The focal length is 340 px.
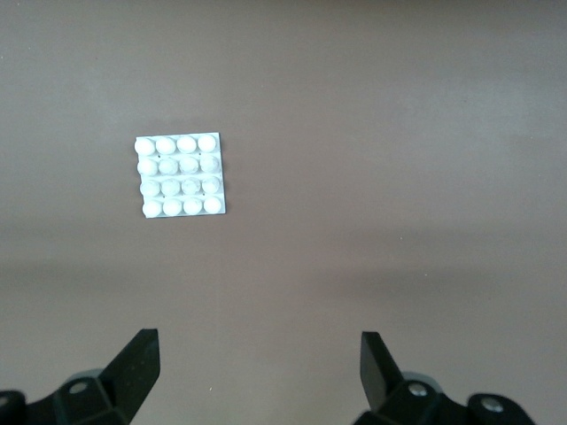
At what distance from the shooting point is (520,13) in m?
0.518

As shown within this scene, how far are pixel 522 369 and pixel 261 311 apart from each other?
486 millimetres

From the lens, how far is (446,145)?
0.548 m

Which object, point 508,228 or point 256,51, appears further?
point 508,228

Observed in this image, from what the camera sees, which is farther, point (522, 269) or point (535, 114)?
point (522, 269)

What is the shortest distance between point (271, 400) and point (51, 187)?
0.520 meters

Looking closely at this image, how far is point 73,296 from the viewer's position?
571 mm

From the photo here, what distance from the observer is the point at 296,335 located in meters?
0.595

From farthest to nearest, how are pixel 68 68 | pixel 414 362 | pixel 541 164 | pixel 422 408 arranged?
pixel 414 362
pixel 541 164
pixel 68 68
pixel 422 408

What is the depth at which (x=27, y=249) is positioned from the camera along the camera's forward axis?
55.5cm

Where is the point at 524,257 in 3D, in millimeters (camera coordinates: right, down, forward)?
(411, 74, 583)

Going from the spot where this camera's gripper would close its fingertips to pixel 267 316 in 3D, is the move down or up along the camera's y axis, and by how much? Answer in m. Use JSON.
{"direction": "down", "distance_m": 0.117}

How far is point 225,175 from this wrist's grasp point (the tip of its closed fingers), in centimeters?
41.1

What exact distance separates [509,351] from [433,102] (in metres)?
0.463

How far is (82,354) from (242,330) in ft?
0.920

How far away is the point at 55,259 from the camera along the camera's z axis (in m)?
0.560

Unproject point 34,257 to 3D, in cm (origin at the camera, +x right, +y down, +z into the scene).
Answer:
(-41.2, 7.1, 55.8)

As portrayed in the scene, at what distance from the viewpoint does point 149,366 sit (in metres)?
0.139

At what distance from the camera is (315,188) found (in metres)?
0.554

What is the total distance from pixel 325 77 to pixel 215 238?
0.309m

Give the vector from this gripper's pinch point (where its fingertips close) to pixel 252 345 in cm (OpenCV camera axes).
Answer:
(-4.6, 17.0, 43.3)

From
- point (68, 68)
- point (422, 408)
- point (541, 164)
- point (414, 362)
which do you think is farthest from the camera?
point (414, 362)

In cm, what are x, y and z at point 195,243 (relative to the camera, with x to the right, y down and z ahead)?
(-14.9, 4.9, 56.4)

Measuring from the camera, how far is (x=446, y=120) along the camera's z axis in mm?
542

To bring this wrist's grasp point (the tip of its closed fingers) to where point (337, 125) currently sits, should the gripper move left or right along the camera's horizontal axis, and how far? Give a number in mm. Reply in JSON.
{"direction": "right", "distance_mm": 91}

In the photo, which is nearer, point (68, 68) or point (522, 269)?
point (68, 68)

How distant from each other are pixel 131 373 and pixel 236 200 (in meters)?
0.440
